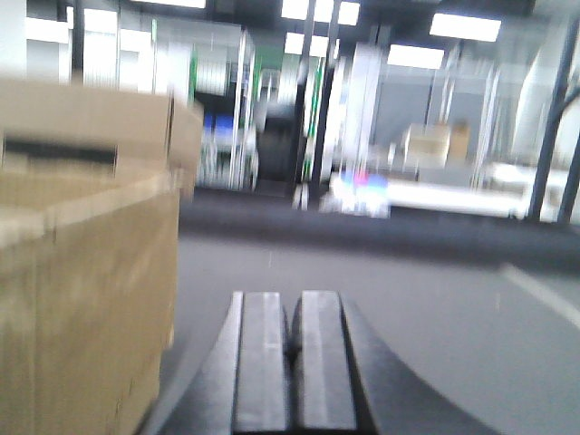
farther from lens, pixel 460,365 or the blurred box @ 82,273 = Pixel 460,365.
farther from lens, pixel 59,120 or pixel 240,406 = Pixel 59,120.
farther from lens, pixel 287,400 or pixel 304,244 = Pixel 304,244.
